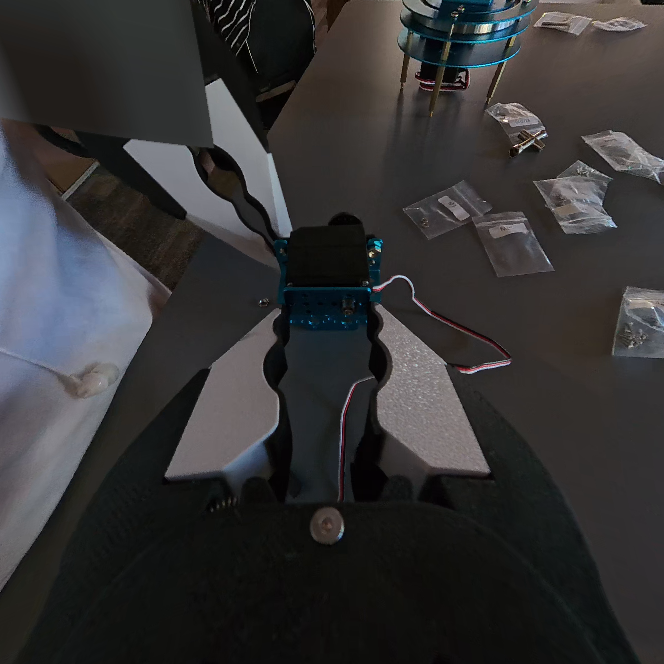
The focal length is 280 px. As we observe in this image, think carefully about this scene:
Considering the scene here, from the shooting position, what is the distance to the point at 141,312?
0.633 feet

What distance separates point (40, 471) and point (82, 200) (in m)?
2.450

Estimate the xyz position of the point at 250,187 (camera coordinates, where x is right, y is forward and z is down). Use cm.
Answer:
(-4.7, 16.0, -8.3)

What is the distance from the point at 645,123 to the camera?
11.10 inches

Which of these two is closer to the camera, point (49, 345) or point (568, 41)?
point (49, 345)

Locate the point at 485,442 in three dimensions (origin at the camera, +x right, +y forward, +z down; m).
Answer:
(0.038, 0.069, 0.027)

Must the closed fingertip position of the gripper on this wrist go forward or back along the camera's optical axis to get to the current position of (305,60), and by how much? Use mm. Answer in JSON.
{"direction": "forward", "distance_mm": 1358}

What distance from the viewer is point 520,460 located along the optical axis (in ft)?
0.213

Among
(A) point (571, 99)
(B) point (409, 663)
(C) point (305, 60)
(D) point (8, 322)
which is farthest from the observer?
(C) point (305, 60)

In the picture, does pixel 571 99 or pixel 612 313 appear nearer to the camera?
pixel 612 313

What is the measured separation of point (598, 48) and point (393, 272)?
0.463 meters

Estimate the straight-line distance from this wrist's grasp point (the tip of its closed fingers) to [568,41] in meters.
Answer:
0.536

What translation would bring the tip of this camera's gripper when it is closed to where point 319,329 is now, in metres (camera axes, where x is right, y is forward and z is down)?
(-0.005, 0.003, 0.012)

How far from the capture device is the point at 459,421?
0.074 meters

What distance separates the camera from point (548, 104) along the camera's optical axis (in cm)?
30.5

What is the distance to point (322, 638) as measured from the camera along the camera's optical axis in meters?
0.039

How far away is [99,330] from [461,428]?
195 mm

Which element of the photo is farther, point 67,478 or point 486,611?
point 67,478

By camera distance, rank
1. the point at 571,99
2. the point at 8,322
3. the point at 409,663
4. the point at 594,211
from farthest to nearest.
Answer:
the point at 571,99 > the point at 594,211 > the point at 8,322 > the point at 409,663

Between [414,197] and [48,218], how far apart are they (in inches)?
10.10

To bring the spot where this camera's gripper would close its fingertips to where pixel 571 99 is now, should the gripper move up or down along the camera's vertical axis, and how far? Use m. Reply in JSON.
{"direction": "up", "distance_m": 0.244}

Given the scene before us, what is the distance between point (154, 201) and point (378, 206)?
0.561 ft

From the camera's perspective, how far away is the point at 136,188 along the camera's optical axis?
0.146 meters

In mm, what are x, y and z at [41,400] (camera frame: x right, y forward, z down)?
(-140, 134, 33)

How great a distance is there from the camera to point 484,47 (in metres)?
0.258

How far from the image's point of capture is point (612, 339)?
17.9cm

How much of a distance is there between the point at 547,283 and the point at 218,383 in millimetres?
228
